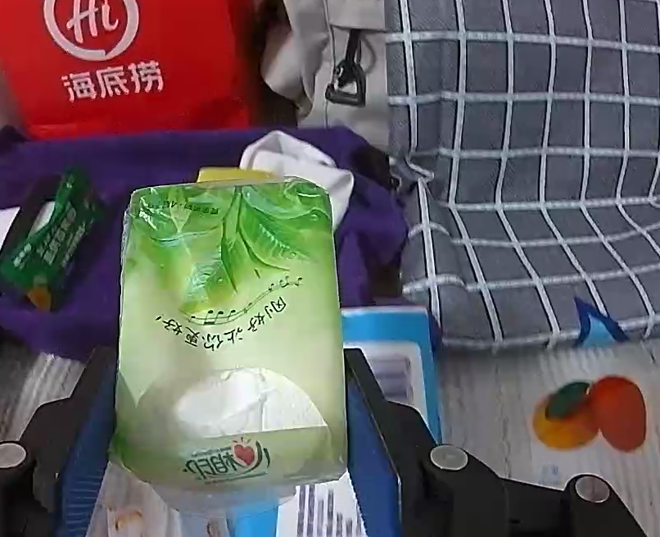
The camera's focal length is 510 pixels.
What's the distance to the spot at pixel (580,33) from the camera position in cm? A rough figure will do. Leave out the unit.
32
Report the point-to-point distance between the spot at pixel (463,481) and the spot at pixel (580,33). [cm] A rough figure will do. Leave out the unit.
36
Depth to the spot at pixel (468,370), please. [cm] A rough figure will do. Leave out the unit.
29
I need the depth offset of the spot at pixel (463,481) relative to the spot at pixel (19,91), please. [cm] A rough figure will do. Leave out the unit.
-31
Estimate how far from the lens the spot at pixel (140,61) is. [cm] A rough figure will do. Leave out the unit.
37
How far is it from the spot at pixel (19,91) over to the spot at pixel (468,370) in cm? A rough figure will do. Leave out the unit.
44
